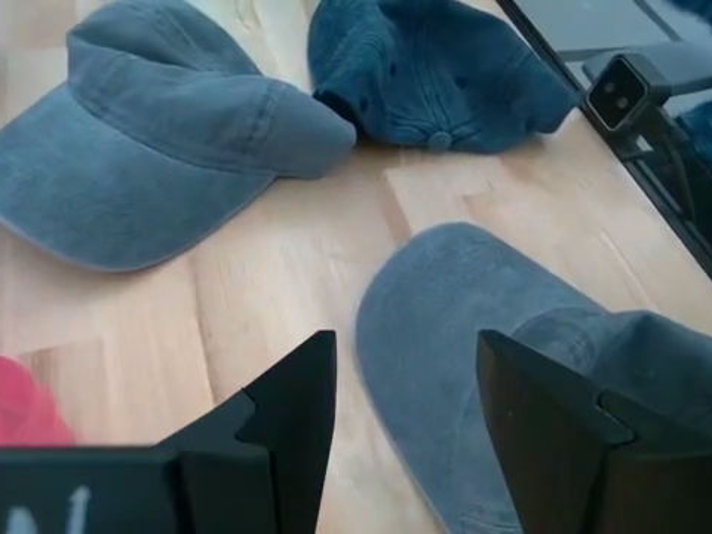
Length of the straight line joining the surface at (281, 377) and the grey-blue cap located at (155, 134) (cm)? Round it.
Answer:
About 23 cm
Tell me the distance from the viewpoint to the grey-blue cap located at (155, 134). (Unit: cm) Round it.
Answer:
About 27 cm
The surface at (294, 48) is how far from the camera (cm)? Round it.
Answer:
About 40 cm
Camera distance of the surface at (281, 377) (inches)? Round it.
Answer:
About 3 in
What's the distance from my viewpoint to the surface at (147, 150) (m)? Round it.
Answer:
About 0.27 m
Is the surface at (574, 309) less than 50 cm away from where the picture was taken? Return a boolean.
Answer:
True
